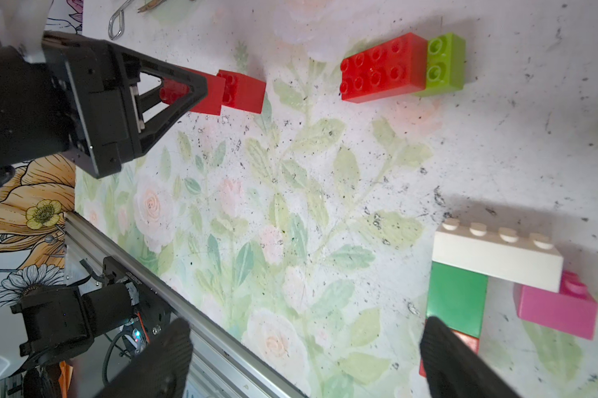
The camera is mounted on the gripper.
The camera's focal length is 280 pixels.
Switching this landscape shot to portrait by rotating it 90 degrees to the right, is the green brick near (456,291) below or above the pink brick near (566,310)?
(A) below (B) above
(B)
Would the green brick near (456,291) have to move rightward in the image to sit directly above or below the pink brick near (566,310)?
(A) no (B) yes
(B)
